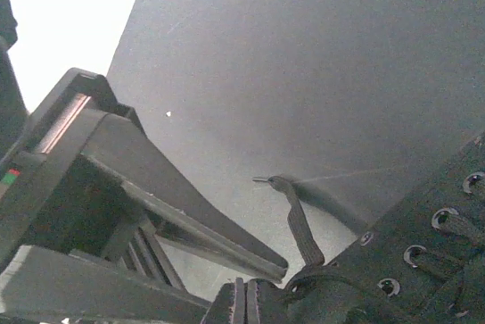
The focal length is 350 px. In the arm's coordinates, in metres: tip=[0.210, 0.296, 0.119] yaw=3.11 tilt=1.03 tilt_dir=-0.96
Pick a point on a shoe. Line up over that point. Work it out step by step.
Shoe: pixel (454, 320)
Spot straight below the gripper: (352, 296)
Offset right in the picture ≈ 0.029 m
Offset up in the picture ≈ -0.007 m
Picture right, in the arm's axes = (cos(yaw), sin(yaw)) = (cos(3.11), sin(3.11)) = (-1.000, 0.032)
Picture up, in the arm's axes = (-sin(yaw), cos(yaw)) = (-0.032, -1.000)
Move = offset right × picture right + offset up × picture up = 0.029 × (-1.000, 0.032) + (-0.007) × (-0.032, -1.000) = (-0.029, 0.008) m
Target = tip + move = (0.210, 0.296) + (-0.029, 0.008) = (0.181, 0.304) m
Length of the move = √((-0.029)² + 0.008²) = 0.030 m
Lined up before the move (within 0.02 m)? 0.030 ≥ 0.02, so no
